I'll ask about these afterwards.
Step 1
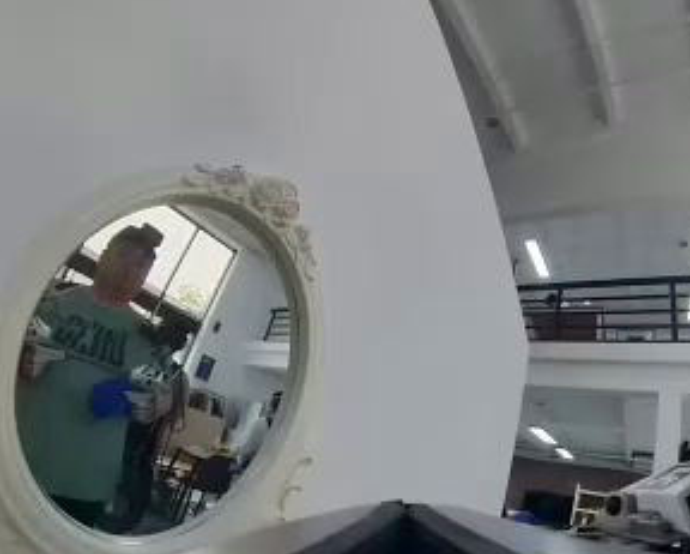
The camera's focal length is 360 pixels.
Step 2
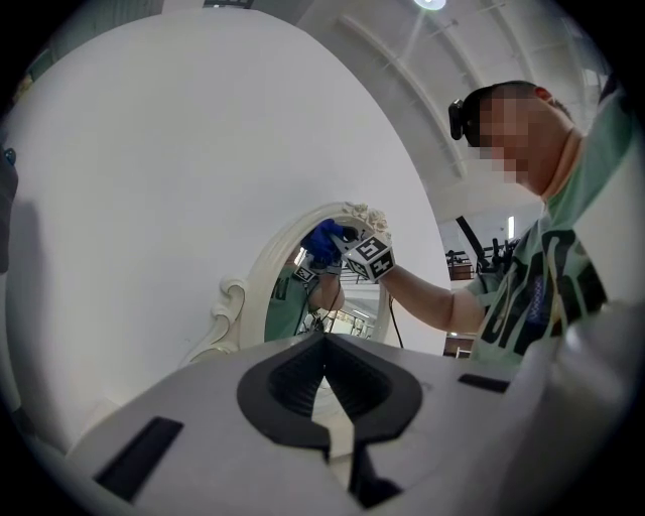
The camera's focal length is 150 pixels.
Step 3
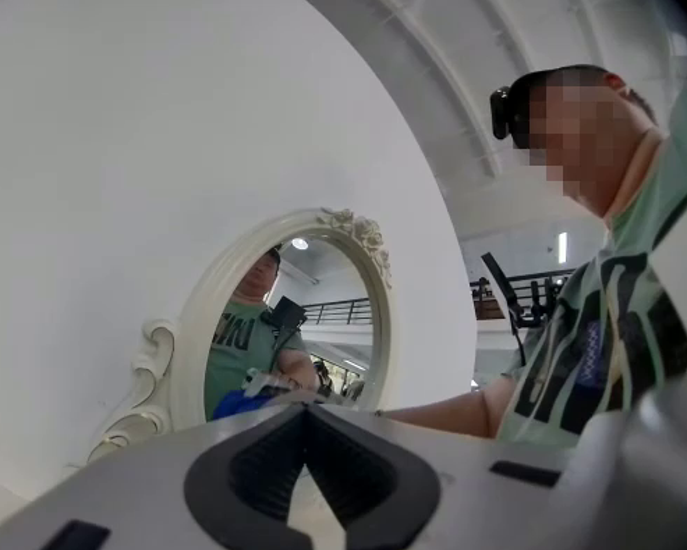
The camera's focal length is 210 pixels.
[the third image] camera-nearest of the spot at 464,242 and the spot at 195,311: the spot at 195,311
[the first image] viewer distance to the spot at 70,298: 465 mm
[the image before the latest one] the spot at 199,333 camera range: 223 mm
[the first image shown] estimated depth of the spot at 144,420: 523 mm
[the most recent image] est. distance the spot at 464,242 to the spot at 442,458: 5957 mm
